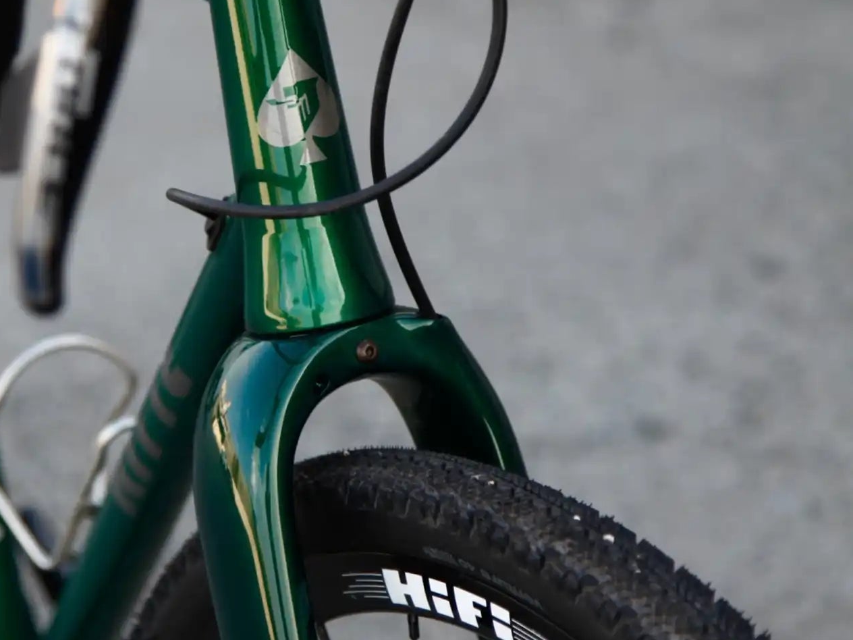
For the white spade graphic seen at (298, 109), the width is 1.1in.
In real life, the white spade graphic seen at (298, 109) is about 1.6in long.
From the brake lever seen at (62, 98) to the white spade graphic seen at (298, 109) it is 7.5in.
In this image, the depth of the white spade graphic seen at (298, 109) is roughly 35.7in.
